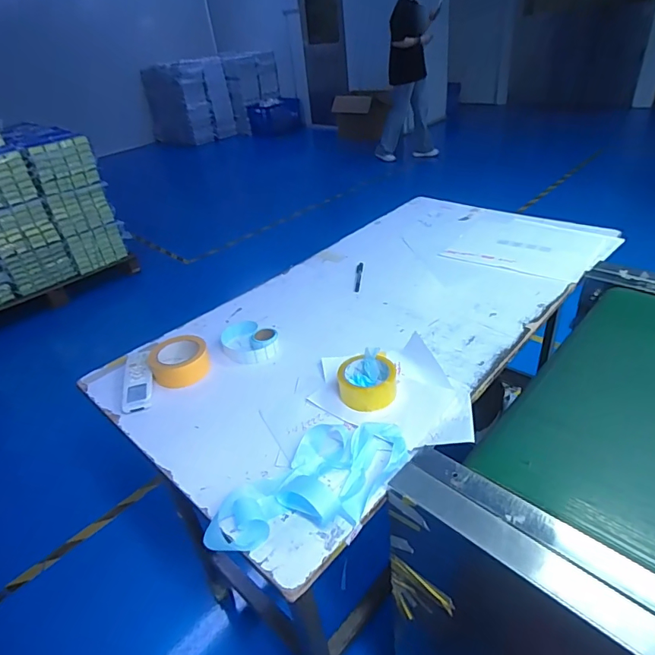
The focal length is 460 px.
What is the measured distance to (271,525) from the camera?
0.60 metres

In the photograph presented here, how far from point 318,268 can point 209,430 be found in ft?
1.92

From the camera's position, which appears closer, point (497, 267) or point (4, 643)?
point (497, 267)

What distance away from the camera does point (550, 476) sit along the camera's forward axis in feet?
1.98

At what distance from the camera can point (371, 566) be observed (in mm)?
1272

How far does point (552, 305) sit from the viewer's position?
3.161 ft

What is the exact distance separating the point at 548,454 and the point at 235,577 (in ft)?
2.85

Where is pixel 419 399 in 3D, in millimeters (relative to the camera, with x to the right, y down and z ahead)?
(155, 122, 771)

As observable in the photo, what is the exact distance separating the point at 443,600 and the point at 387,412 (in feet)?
0.92

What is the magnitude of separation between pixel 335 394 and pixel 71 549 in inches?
48.22

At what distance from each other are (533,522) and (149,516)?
1.36 m

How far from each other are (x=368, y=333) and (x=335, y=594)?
80.4cm

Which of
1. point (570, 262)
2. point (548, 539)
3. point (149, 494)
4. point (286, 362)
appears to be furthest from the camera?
point (149, 494)

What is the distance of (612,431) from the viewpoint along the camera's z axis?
67.0 cm

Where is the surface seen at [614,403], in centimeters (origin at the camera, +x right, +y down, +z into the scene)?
(45.4, 12.0, 71.9)

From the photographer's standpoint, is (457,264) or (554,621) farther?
(457,264)

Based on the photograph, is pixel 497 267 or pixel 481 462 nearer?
pixel 481 462

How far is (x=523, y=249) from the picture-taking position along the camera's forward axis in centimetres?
118.4

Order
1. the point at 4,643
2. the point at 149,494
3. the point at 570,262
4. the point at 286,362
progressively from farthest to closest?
1. the point at 149,494
2. the point at 4,643
3. the point at 570,262
4. the point at 286,362

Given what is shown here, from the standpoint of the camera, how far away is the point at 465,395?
0.76 metres

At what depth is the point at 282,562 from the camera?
1.832ft

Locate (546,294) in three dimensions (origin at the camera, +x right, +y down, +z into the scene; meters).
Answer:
(0.479, -0.072, 0.995)

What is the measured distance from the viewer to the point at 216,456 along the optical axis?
71.5 centimetres
